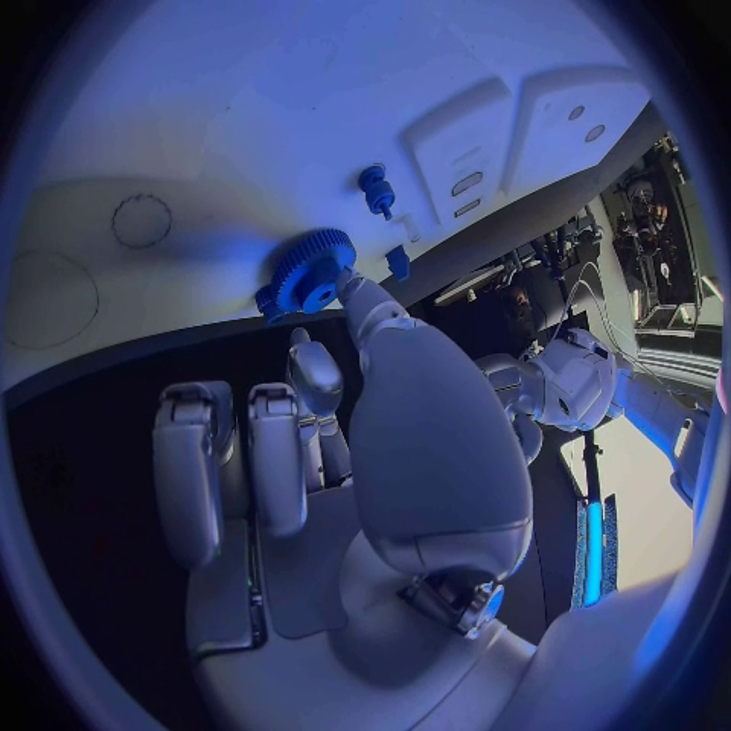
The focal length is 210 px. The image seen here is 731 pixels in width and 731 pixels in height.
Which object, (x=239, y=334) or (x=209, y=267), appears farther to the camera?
(x=239, y=334)

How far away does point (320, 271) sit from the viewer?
0.121 metres

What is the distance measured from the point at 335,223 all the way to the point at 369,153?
0.149 feet

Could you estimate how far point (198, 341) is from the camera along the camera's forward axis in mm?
164

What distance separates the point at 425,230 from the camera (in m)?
0.171

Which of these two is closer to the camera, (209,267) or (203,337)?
(209,267)

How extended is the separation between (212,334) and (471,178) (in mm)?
238

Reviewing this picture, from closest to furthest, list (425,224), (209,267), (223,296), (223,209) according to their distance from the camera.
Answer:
(223,209) → (209,267) → (223,296) → (425,224)

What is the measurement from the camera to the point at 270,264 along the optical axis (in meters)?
0.120

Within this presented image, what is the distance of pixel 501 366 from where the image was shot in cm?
21.3

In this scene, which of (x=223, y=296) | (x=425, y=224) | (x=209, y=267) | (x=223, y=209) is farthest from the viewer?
(x=425, y=224)

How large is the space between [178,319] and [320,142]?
12.8 centimetres

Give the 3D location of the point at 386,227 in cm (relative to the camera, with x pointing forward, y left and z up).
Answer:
(14.4, -2.0, 8.5)

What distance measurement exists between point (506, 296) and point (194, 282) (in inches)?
81.61

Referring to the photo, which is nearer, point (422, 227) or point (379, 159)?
point (379, 159)

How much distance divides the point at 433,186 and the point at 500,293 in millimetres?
1999

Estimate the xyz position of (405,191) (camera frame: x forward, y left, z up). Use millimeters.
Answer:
(109, -29, 87)

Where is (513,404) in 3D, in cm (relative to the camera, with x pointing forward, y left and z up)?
(20.8, -18.8, -3.7)

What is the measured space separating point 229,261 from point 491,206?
0.223m

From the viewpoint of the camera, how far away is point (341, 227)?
0.399 feet

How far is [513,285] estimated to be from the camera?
1403mm

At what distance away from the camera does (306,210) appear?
0.307 feet

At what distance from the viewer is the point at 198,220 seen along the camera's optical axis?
61 mm
